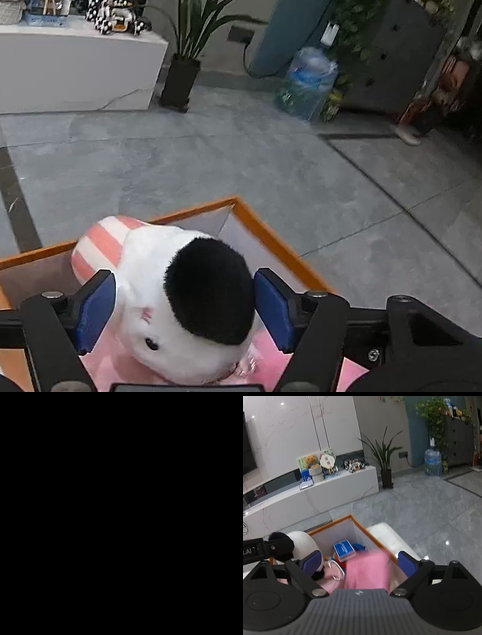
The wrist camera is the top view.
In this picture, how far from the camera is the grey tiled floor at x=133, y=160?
I'd say 123.1 cm.

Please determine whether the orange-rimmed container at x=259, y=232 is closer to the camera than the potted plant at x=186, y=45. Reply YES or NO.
YES

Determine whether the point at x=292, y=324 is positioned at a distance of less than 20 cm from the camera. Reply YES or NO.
YES

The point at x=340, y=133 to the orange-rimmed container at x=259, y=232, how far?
My estimate is 210.6 cm.

